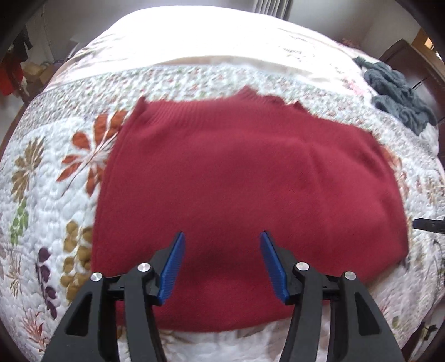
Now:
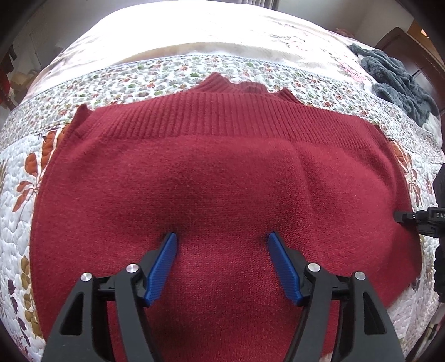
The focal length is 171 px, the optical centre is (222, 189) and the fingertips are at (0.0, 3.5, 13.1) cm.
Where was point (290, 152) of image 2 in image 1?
[301, 149]
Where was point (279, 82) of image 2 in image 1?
[293, 95]
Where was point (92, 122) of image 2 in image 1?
[154, 112]
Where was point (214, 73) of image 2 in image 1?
[245, 87]
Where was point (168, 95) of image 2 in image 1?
[212, 100]
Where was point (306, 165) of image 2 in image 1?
[314, 160]
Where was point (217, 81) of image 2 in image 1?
[249, 93]
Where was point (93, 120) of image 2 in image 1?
[154, 110]
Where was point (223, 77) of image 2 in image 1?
[252, 90]
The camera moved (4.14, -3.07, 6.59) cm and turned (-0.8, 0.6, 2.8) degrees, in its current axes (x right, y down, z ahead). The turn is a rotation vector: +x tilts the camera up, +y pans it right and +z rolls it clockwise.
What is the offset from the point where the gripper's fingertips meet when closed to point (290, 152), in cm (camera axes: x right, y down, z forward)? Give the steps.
In image 1: (301, 149)
Lens distortion: too large to triangulate
Estimated depth: about 14.6 cm
Right of the camera: about 6.2 cm
Down from the camera: about -3.4 cm
From the fingertips = (right, down, depth) - fingertips = (6.2, -3.4, 14.6) - (0.0, 3.5, 13.1) = (6.2, -6.9, 1.5) cm
Between the fingers? no
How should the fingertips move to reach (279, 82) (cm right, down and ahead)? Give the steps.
In image 1: (293, 95)
Lens distortion: too large to triangulate
Estimated depth: about 23.7 cm
Right of the camera: about 9.5 cm
Down from the camera: about -18.1 cm
From the fingertips = (right, down, depth) - fingertips = (9.5, -18.1, 23.7) - (0.0, 3.5, 13.1) = (9.5, -21.6, 10.6) cm
Between the fingers? no
